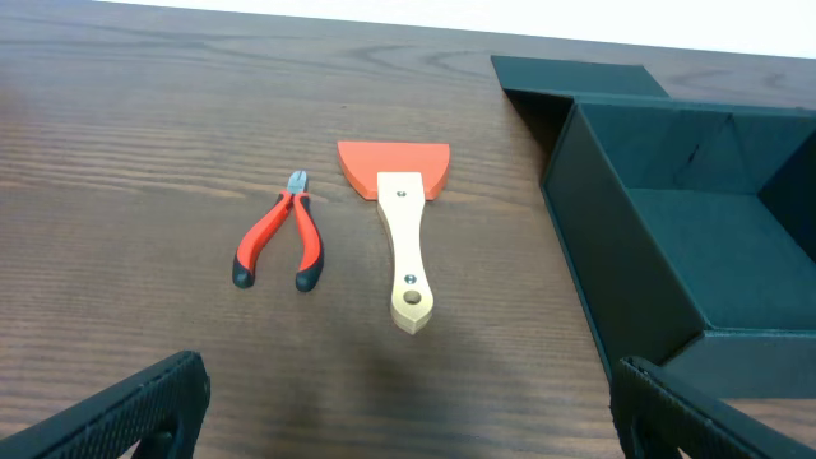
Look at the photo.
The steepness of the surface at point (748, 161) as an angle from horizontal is 89 deg.
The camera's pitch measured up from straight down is 43 deg.
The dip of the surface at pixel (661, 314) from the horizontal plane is 89 deg.
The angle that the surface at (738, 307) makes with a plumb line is 89 deg.
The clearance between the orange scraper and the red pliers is 28 mm.
